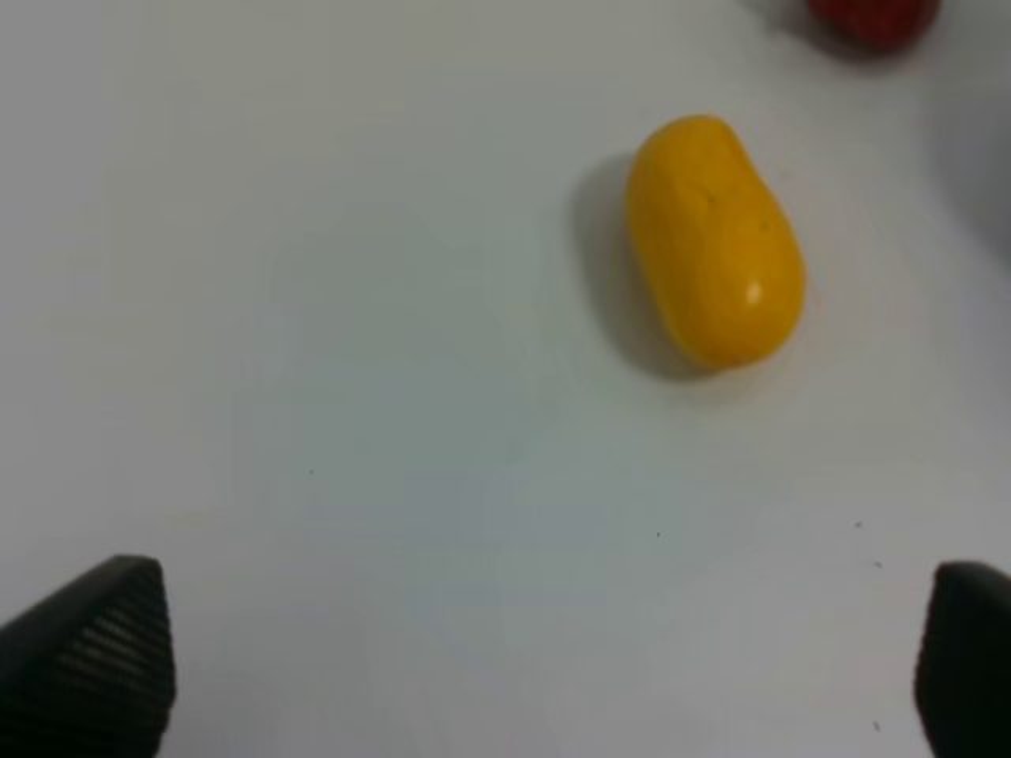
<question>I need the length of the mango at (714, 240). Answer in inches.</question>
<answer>around 4.0 in</answer>
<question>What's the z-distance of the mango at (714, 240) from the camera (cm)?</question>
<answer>Maybe 35.9 cm.</answer>
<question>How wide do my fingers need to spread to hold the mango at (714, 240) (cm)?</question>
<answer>Somewhere near 5.9 cm.</answer>
